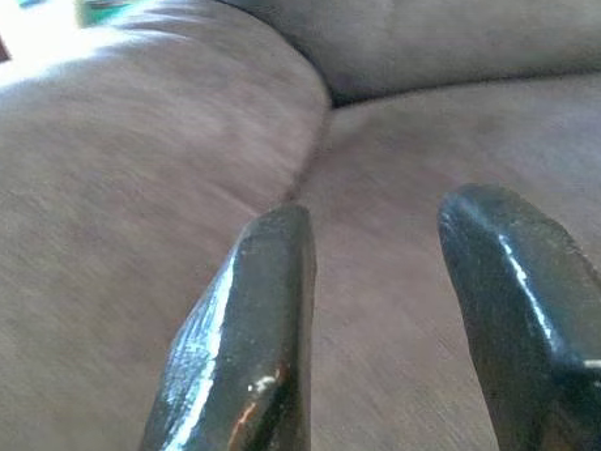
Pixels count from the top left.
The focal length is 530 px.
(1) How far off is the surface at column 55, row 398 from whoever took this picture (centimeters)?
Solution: 20.4 centimeters
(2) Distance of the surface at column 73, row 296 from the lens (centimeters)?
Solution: 23.1 centimeters
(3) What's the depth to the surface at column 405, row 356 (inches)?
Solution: 10.2 inches
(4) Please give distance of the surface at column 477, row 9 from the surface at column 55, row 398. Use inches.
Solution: 20.3 inches
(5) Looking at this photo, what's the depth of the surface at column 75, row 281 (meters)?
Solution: 0.235 meters
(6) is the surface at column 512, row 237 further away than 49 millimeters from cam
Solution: Yes
